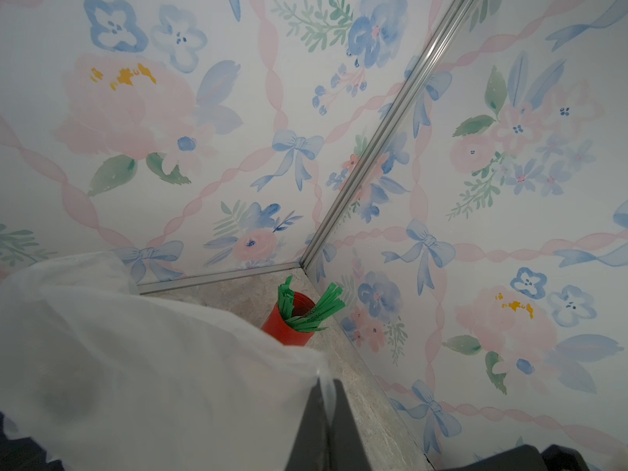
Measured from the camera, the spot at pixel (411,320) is 71.4 centimeters away.
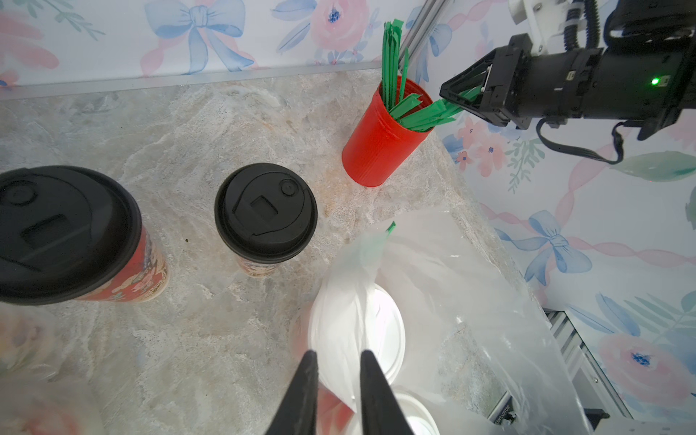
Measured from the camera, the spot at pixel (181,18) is 36.9 centimeters away.
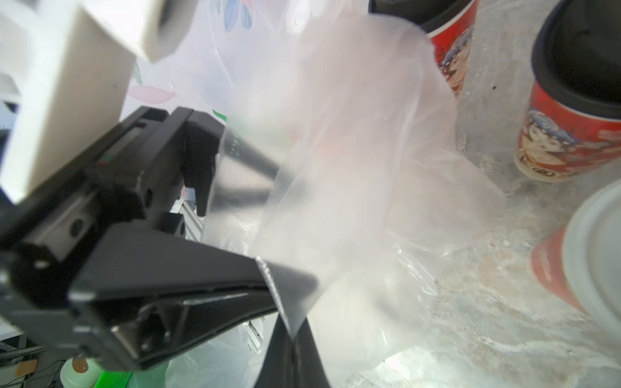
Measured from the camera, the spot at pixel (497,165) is 26.2 centimeters away.
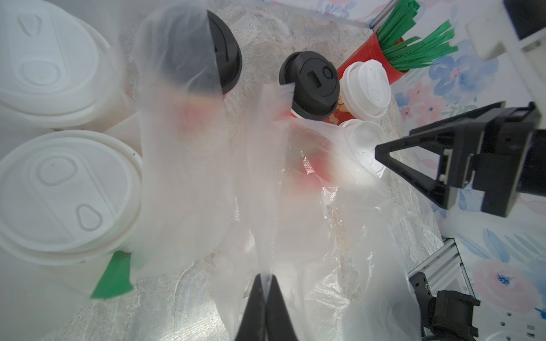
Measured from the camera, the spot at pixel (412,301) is 44.8 centimeters away.
